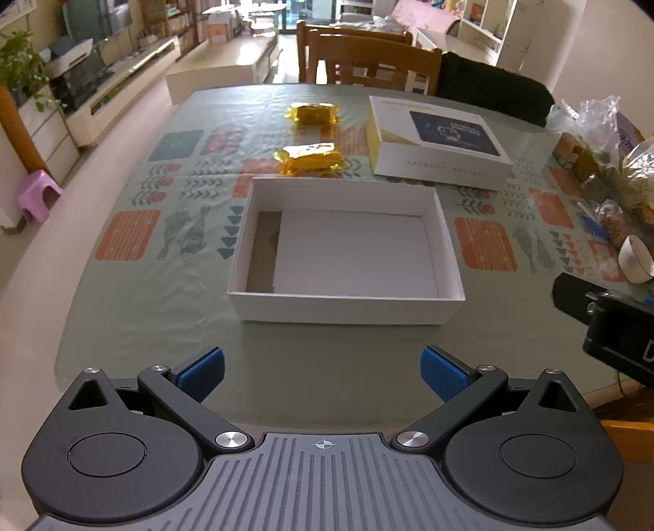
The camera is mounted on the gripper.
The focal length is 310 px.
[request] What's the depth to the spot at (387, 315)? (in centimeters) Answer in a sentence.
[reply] From the lens, the spot at (387, 315) is about 33.5 cm away.
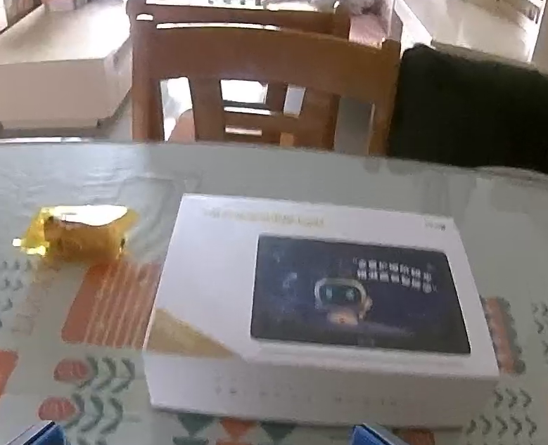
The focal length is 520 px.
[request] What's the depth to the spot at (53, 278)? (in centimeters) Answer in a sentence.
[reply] From the lens, the spot at (53, 278) is about 47.7 cm away.
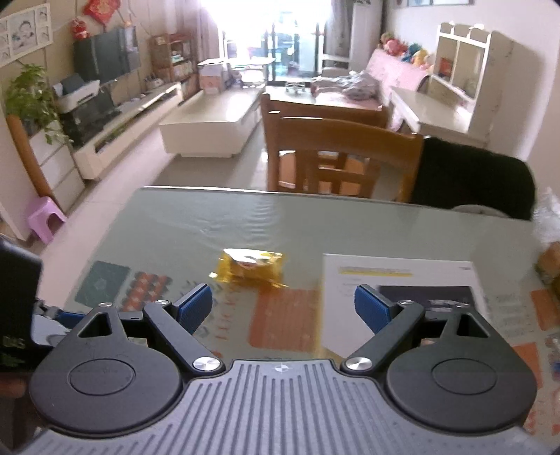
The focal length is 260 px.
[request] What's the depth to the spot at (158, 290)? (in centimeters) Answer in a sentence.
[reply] From the lens, the spot at (158, 290) is about 39.5 cm away.
